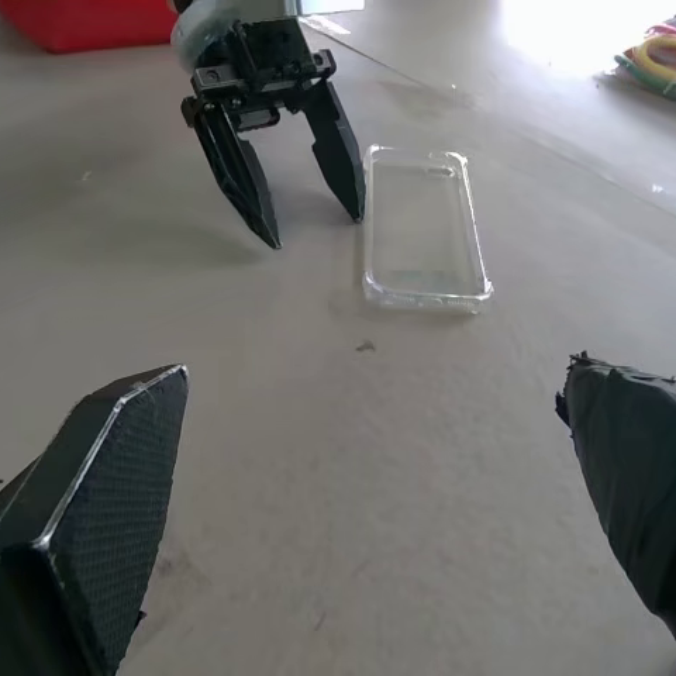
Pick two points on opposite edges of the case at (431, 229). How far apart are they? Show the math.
True span ≈ 6.1 cm
Edge pixels: (362, 229), (476, 229)
Apparent span = 476 − 362 = 114 px
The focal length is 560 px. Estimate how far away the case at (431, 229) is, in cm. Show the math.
Distance = focal length × true span ÷ apparent span = 560 × 6.1 ÷ 114 = 30.0 cm
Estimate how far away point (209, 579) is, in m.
0.170
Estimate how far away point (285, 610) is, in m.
0.165
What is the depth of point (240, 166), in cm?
26.3
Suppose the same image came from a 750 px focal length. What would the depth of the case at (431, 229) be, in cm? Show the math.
Distance = focal length × true span ÷ apparent span = 750 × 6.1 ÷ 114 = 40.1 cm
